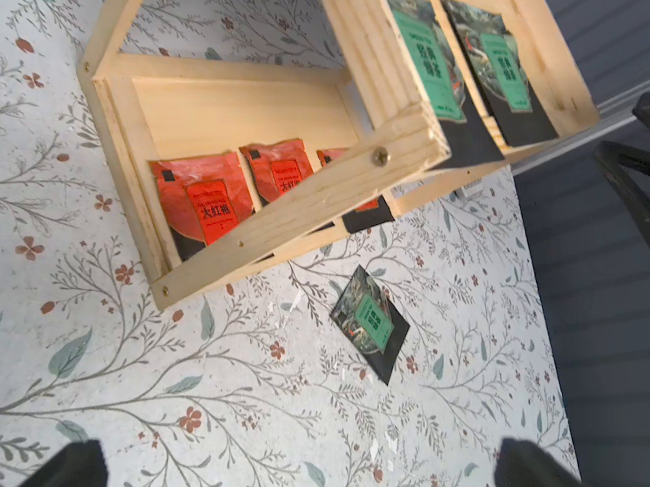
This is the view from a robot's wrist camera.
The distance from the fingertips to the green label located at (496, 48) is ten inches.
